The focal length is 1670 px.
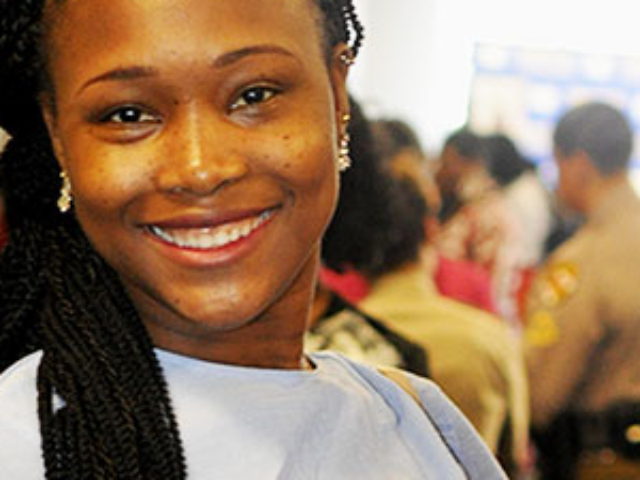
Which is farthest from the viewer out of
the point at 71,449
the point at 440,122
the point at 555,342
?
the point at 440,122

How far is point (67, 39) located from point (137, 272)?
179mm

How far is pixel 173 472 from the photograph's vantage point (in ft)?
3.90

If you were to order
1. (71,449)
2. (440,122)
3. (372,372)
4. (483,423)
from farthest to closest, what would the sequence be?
(440,122), (483,423), (372,372), (71,449)

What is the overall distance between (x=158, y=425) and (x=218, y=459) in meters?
0.05

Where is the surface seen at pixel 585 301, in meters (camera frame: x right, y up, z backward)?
(0.71, -0.16, -4.43)

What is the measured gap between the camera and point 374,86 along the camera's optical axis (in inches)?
656

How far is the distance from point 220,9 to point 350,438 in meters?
0.35

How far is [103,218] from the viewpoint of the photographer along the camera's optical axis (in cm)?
125

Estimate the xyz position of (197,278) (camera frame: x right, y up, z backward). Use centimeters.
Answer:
(-9, -3, -126)

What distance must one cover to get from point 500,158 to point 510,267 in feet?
3.30

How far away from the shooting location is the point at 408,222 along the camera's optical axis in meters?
3.55

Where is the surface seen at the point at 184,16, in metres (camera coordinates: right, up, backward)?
(-0.10, 0.16, -1.20)

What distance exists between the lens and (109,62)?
1204 millimetres

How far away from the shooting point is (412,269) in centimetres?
364

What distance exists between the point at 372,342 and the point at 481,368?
712 millimetres

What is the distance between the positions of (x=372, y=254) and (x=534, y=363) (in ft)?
4.07

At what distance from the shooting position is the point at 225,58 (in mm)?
1205

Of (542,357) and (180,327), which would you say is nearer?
(180,327)

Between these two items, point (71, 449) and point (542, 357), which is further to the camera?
point (542, 357)

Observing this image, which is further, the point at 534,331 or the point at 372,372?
the point at 534,331

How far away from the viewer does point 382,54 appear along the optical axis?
16744 millimetres

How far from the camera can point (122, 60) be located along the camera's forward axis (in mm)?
1198
